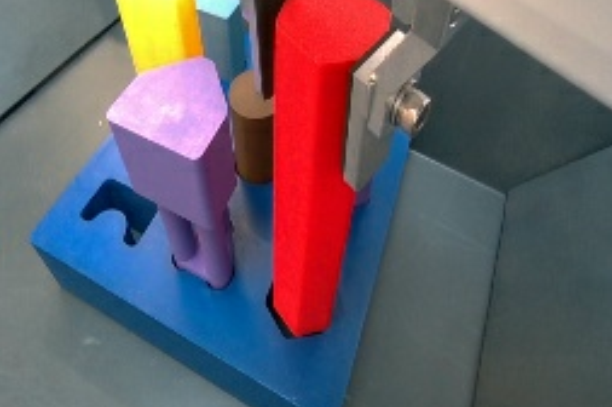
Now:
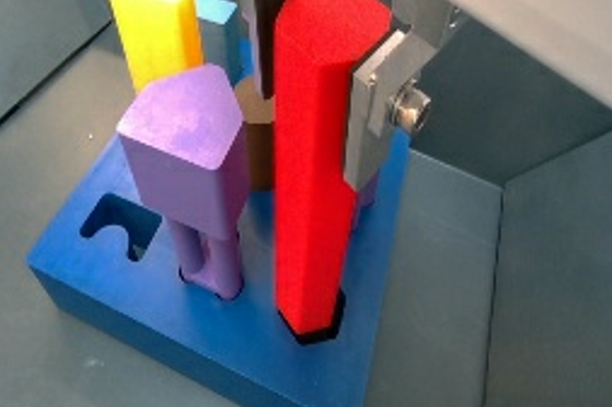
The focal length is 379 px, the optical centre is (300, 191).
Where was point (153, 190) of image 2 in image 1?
[142, 176]
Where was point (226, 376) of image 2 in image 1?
[212, 363]
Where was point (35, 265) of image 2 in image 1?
[36, 243]
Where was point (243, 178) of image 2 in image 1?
[229, 169]
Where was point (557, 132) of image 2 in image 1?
[563, 140]
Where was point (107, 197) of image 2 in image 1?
[109, 182]
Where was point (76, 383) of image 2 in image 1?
[73, 360]
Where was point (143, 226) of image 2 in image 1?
[142, 213]
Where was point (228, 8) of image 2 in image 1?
[232, 3]
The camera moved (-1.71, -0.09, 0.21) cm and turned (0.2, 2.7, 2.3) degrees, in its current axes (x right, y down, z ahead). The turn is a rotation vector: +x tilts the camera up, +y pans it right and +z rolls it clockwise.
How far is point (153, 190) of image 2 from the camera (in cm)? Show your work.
Match in image 1: (142, 176)
Lens distortion: small
Without the rotation = (142, 176) rotated by (-0.2, -2.7, -2.3) degrees = (120, 184)
Parallax in x = 120 - 153 = -33 px
Pixels from centre = 120 - 300 = -180 px
Depth = (focal length * move right - pixels from centre * move ahead) / parallax = (379 * (-1.71) - (-180) * 0.21) / (-33) = (-648.09 - (-37.8)) / (-33) = -610.29 / (-33) = 18.5 cm
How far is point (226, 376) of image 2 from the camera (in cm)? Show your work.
Match in image 1: (212, 363)
Lens distortion: small, but non-square pixels can throw off triangulation
Estimated depth: about 22.9 cm
